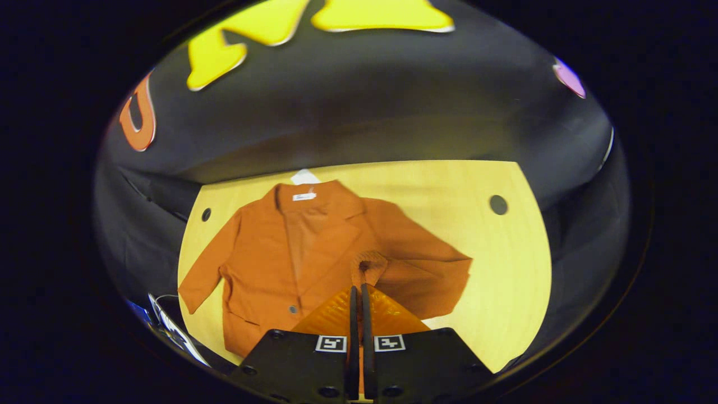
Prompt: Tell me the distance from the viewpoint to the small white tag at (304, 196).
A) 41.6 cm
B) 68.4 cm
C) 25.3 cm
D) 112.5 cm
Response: A

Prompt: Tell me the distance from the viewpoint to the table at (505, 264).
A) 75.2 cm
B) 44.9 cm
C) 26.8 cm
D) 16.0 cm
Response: C

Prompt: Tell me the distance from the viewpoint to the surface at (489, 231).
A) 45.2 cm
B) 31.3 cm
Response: B

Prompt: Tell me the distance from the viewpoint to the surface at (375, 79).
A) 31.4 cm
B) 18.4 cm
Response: B

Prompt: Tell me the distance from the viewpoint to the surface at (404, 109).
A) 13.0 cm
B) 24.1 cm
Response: B

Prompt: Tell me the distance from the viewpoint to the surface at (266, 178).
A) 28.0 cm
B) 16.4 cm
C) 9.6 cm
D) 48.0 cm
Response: D

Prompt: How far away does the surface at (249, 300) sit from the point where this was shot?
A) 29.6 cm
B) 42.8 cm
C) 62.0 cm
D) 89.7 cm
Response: A

